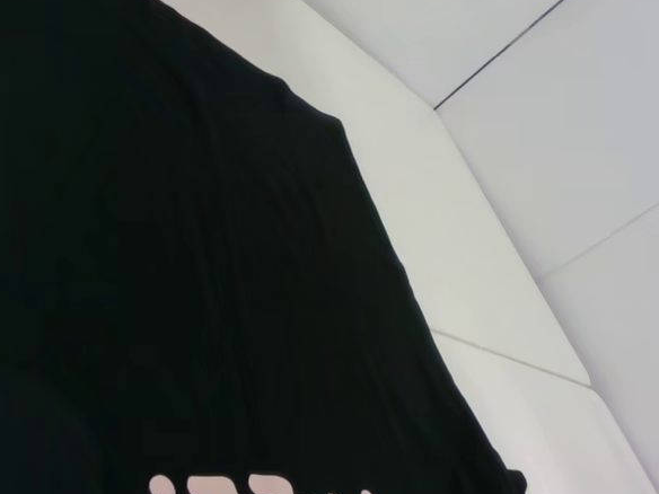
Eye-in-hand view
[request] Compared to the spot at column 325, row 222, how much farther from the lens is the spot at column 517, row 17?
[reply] 547 millimetres
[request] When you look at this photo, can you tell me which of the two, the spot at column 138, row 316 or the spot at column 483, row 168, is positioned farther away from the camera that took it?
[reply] the spot at column 483, row 168
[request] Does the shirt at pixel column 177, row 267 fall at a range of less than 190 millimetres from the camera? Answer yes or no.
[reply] no
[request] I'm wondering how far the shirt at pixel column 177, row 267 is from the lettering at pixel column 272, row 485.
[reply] 137 millimetres
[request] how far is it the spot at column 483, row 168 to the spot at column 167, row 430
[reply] 924 millimetres
